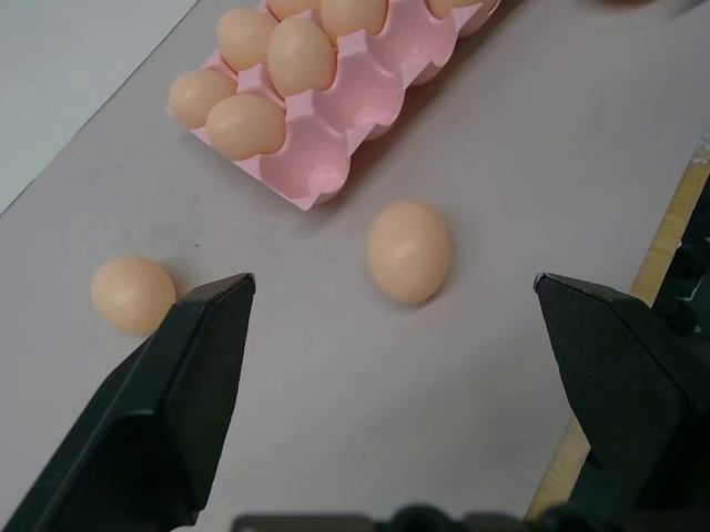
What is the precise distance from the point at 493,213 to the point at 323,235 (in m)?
0.088

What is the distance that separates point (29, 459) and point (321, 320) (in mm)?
177

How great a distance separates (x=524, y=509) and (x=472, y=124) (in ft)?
0.607

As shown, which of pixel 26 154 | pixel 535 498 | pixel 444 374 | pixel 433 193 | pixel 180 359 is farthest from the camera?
pixel 26 154

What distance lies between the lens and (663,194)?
19.5 centimetres

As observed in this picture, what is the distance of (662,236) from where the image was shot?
188mm

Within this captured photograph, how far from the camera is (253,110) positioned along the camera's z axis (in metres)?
0.233

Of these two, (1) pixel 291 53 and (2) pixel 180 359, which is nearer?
(2) pixel 180 359

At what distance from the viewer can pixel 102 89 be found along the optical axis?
341 mm

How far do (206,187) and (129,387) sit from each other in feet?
0.749

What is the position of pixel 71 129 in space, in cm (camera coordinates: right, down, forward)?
(-21.9, -10.8, 33.2)

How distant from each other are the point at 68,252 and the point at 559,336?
299mm

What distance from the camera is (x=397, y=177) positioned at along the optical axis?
23.6 centimetres

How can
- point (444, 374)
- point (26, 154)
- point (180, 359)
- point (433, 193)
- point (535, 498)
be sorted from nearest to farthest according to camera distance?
point (180, 359)
point (535, 498)
point (444, 374)
point (433, 193)
point (26, 154)

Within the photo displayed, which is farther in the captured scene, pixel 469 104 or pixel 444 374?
pixel 469 104

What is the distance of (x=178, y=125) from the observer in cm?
30.1

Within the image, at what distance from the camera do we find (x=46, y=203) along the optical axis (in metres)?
0.307

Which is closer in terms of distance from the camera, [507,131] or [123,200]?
[507,131]

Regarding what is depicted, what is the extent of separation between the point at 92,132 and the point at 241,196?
15.6cm

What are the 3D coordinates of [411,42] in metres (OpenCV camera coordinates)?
(0.032, -0.130, 0.248)

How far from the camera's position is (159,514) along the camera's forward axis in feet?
0.214

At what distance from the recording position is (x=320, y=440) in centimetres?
19.1

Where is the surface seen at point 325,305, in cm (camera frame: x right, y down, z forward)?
(-1.5, 1.8, 21.7)
